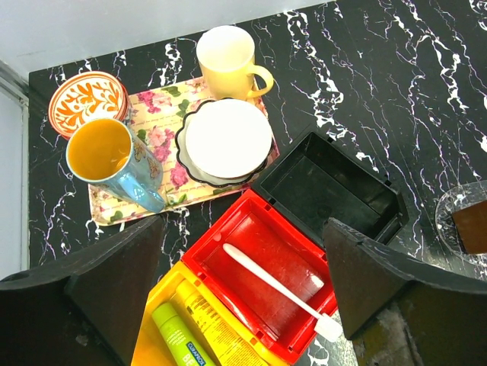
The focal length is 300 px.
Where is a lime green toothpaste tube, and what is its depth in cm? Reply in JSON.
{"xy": [169, 325], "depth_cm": 37.0}
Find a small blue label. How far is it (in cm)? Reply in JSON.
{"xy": [195, 354], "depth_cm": 35.2}
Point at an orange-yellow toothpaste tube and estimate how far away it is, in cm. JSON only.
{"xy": [217, 330], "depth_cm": 35.7}
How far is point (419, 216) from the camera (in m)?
0.42
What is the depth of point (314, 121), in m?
0.48
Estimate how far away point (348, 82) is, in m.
0.50
